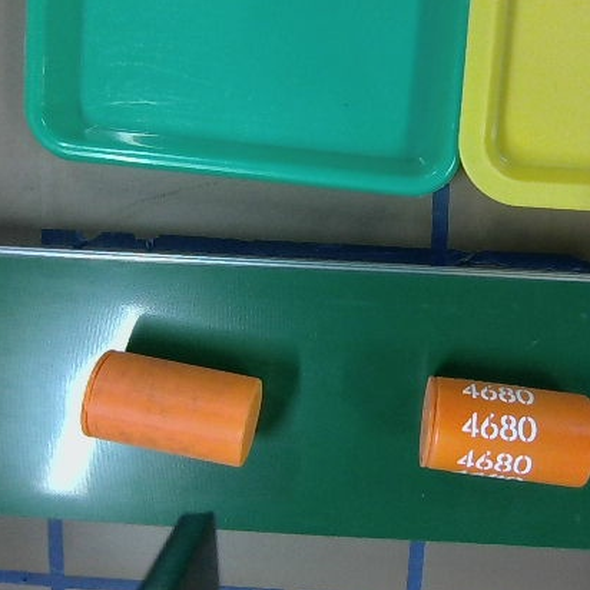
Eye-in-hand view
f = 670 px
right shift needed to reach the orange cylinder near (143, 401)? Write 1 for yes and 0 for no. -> 0
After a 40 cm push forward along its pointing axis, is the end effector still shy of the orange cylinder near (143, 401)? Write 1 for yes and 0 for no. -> 0
